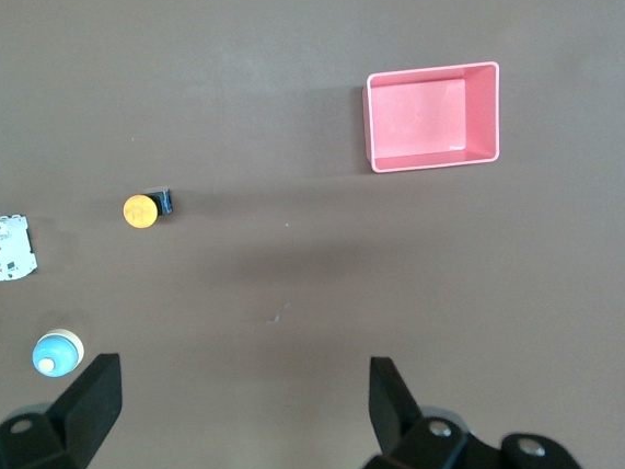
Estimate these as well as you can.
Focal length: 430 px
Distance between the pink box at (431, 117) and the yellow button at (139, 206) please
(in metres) 0.375
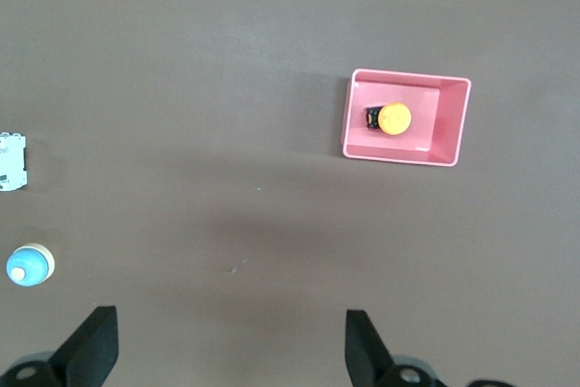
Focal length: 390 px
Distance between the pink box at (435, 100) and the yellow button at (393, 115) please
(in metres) 0.116
